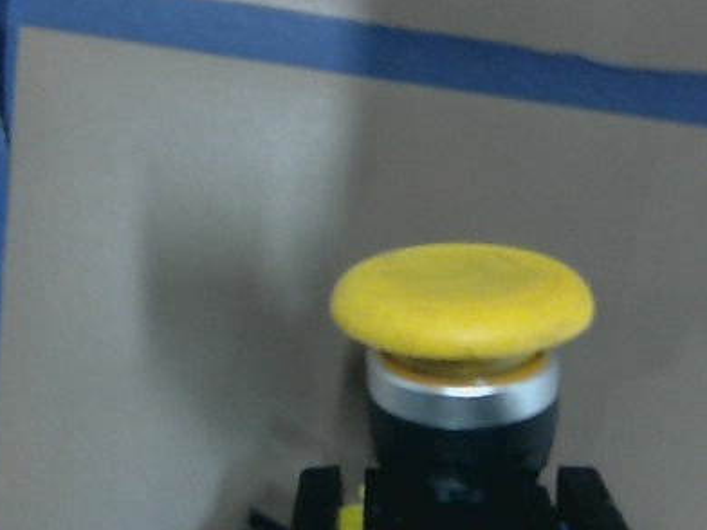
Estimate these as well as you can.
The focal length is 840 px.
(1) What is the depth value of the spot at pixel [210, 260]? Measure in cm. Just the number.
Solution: 16.6
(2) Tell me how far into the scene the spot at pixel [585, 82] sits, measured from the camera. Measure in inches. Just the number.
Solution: 6.1
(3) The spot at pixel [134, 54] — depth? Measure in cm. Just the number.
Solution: 15.7
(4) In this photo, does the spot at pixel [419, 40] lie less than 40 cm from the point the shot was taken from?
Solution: yes
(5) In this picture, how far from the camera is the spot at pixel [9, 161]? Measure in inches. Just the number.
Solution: 6.4
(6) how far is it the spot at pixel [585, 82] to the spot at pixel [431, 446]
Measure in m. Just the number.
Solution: 0.074
